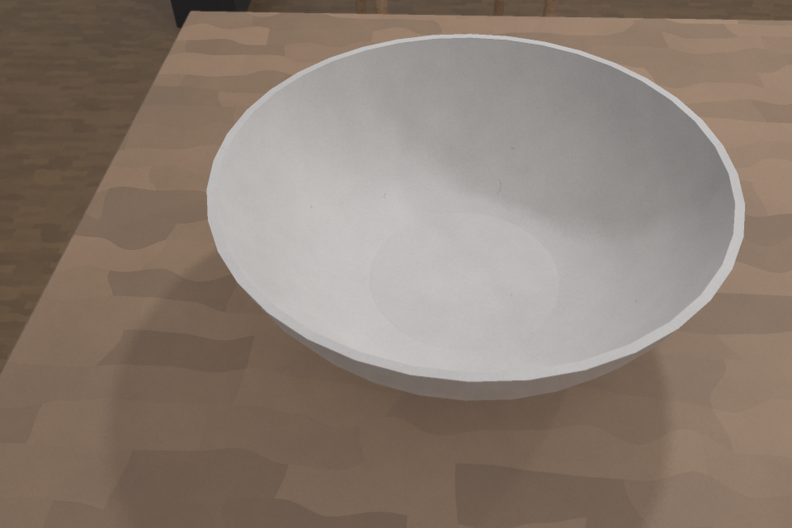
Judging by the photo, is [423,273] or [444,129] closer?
[423,273]

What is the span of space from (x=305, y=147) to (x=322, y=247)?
0.042m

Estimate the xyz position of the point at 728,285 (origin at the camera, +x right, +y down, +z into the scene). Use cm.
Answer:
(12.9, 0.9, 30.1)

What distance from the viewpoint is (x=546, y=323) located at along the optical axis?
0.284m

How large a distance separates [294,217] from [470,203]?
7.8cm

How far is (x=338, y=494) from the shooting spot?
24.3 centimetres

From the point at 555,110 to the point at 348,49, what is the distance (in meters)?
0.151

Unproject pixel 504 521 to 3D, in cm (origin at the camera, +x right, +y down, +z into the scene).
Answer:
(3.3, 7.9, 23.6)

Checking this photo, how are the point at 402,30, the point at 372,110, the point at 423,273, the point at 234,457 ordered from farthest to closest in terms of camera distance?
the point at 402,30, the point at 372,110, the point at 423,273, the point at 234,457

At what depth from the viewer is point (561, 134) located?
32.4 cm

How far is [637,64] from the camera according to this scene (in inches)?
16.25

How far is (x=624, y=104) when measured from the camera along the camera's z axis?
30.5cm

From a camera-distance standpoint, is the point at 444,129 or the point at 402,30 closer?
the point at 444,129

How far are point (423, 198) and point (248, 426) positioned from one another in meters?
0.125

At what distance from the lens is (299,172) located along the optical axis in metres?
0.308

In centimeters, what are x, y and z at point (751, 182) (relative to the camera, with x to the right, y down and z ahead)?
(15.8, -3.6, 34.4)

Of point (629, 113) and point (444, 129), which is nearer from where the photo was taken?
point (629, 113)

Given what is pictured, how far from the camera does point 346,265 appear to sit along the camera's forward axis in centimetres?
30.5

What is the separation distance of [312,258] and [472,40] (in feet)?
0.376

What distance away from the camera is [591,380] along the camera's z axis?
0.890ft

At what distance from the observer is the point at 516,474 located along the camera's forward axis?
0.247 m

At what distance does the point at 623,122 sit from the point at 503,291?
0.273ft

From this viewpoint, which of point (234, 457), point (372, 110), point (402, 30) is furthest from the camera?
point (402, 30)
